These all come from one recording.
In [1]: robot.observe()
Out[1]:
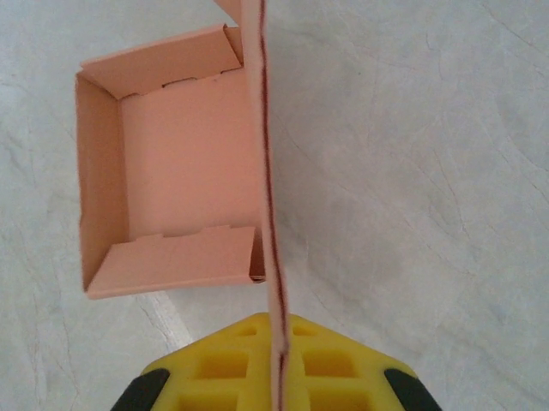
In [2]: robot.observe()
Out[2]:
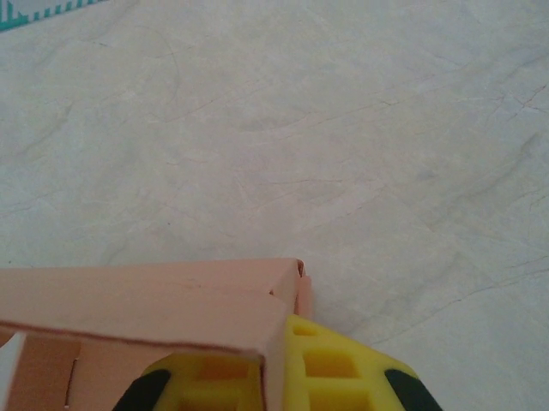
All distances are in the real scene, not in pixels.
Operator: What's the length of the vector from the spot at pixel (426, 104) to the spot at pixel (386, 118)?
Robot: 2.9 cm
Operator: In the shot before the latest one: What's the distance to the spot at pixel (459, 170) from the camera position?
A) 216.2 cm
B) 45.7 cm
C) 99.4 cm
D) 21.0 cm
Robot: D
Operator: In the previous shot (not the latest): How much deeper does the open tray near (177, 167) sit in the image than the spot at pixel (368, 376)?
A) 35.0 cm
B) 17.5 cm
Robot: B
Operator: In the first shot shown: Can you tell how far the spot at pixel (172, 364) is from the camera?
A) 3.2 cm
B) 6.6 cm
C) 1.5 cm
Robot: B
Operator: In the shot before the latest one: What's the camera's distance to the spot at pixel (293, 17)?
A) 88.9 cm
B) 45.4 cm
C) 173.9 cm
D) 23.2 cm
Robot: D
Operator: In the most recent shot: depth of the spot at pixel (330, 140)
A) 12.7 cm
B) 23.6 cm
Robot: B
